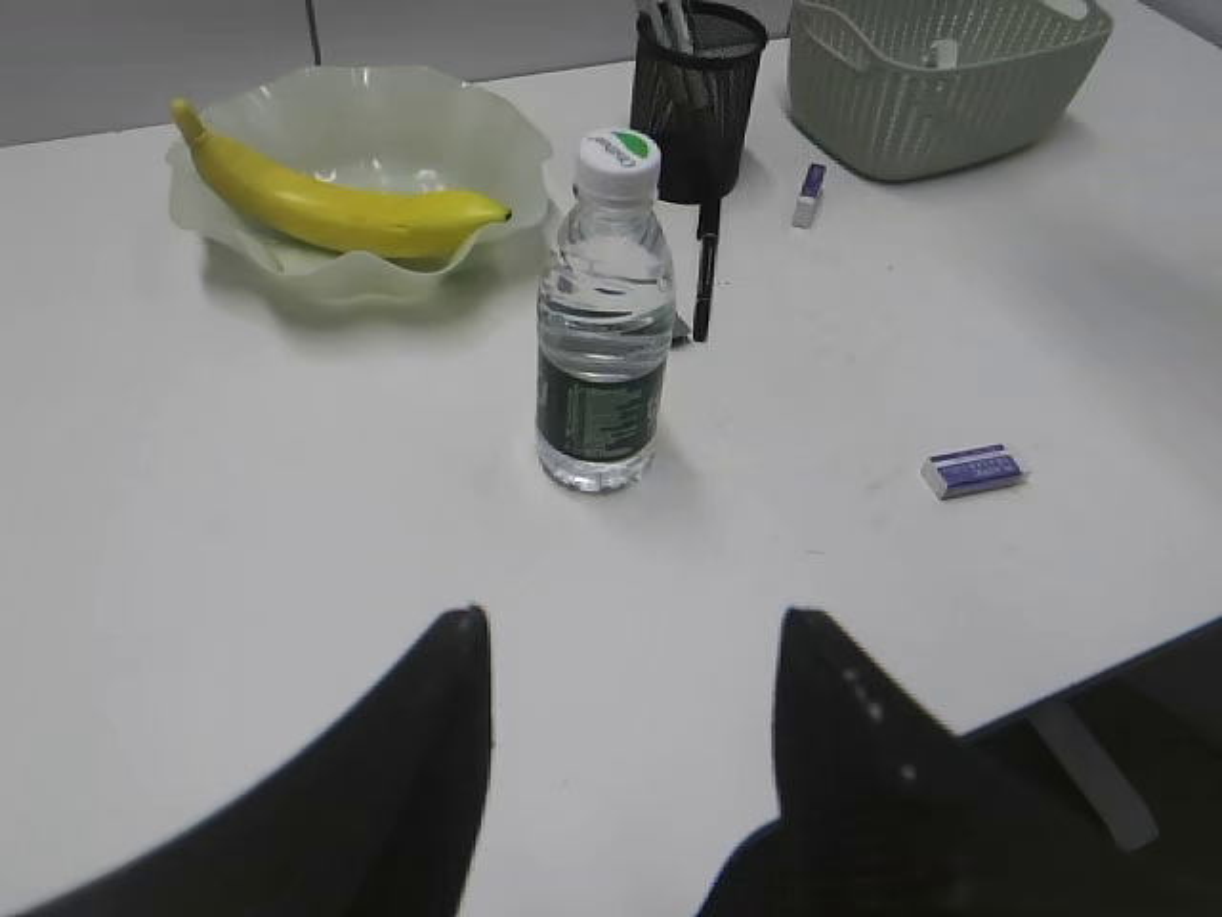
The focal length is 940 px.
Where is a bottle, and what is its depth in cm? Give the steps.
Pixel: (602, 316)
Edges: (537, 310), (674, 310)
Apparent size = 674 - 537 = 137 px
Physical size ≈ 5.7 cm
Distance = focal length * physical size / apparent size = 940 * 5.7 / 137 = 39.1 cm
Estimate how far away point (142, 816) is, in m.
0.339
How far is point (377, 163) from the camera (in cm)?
62.1
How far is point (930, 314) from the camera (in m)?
0.564
